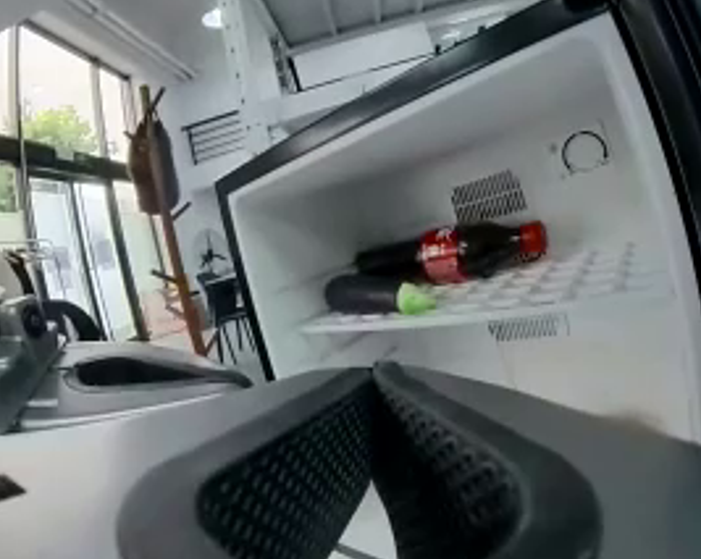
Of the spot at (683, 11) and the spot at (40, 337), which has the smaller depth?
The spot at (683, 11).

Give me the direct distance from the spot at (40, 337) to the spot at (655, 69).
32.0 cm.

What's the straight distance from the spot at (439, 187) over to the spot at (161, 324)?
585.3 cm.

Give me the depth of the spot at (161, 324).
554.7 cm.

